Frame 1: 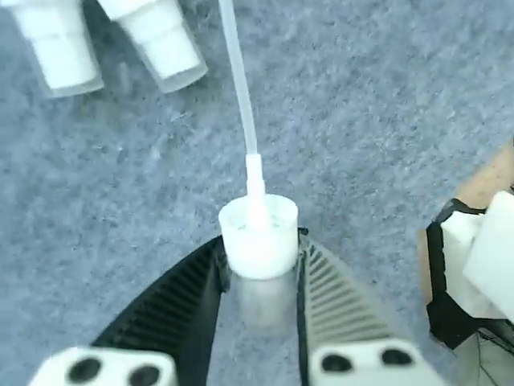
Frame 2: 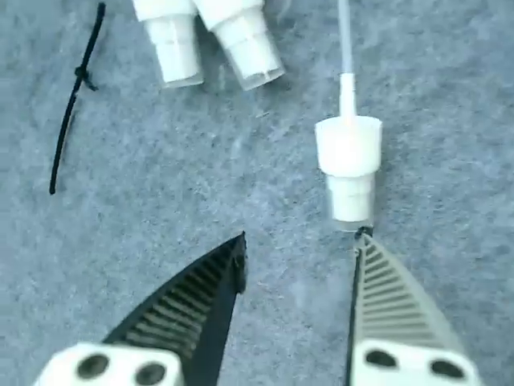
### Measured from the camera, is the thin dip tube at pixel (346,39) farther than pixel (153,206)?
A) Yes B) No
B

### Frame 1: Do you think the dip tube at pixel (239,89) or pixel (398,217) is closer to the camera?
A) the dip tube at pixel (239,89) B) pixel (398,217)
A

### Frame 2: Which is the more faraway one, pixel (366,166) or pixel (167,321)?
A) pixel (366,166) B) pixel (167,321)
A

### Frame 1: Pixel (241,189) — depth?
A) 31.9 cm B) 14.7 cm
B

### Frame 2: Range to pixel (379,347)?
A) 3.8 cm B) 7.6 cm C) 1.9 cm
B

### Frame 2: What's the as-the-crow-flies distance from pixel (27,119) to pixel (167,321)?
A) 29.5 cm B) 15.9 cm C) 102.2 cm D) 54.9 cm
B

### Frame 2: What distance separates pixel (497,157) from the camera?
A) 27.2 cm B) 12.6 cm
B

